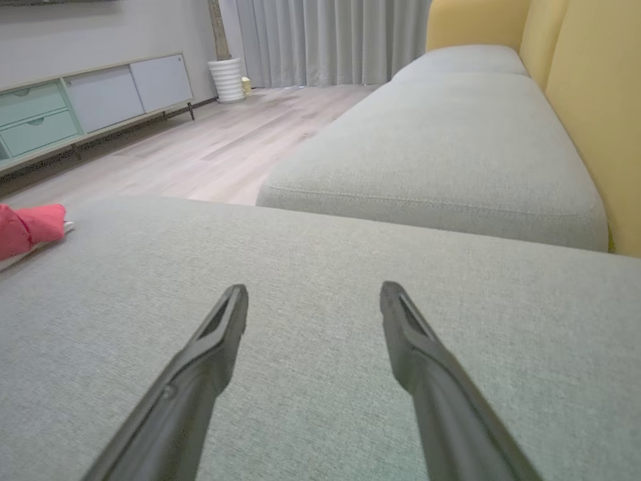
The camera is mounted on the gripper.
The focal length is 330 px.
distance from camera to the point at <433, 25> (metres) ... 2.411
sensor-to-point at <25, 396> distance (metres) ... 0.206
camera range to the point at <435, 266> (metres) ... 0.289
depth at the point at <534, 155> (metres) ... 0.558
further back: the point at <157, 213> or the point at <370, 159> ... point at <370, 159>
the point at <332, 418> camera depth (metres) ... 0.175
